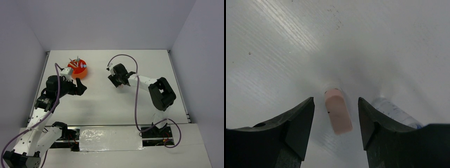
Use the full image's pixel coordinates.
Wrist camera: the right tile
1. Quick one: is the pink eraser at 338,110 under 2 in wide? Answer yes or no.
Yes.
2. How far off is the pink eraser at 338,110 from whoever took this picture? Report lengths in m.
0.154
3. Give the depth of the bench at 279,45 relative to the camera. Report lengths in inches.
6.6
